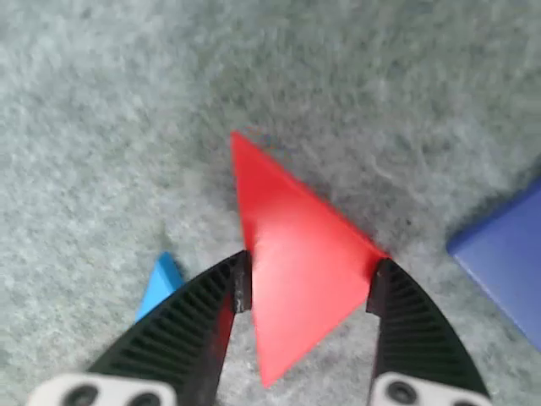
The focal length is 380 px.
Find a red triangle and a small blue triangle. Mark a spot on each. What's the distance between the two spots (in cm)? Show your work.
Red triangle: at (314, 262), depth ≈ 12.2 cm
Small blue triangle: at (166, 278), depth ≈ 13.4 cm
Offset in the image plane ≈ 5.2 cm
Depth offset = 13.4 - 12.2 = 1.2 cm
Total distance = sqrt(offset in the image plane^2 + depth offset^2) = sqrt(5.2^2 + 1.2^2) = 5.3 cm
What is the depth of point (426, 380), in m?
0.078
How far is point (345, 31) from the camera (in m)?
0.109
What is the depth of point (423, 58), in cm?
10.7
